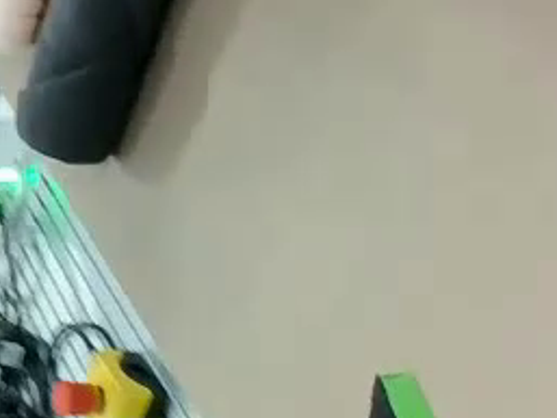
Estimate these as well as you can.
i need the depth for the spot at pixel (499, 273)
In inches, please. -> ~12.6 in
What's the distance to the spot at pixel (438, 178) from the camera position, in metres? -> ~0.350 m
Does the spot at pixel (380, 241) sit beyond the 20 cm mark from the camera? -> Yes
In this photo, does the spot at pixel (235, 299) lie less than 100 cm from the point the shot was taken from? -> Yes
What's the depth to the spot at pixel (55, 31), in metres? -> ~0.525 m
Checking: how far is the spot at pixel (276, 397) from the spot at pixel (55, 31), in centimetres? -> ~29.5 cm
